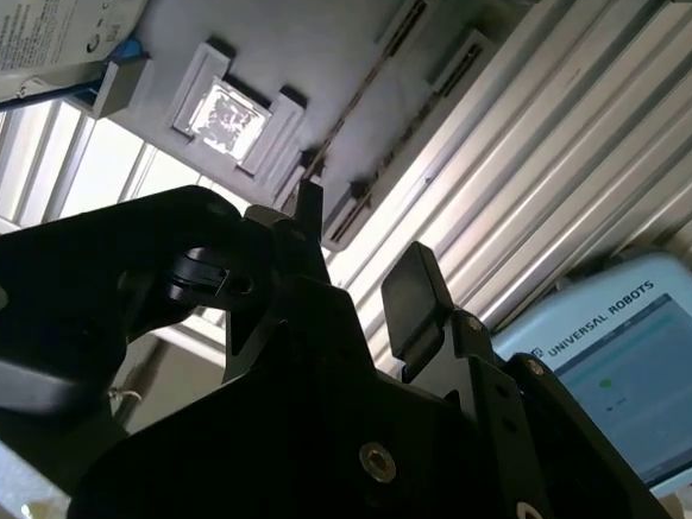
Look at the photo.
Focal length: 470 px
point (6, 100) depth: 185 mm
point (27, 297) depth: 69 mm
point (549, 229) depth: 317 mm
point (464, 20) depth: 248 mm
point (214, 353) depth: 376 mm
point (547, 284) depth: 338 mm
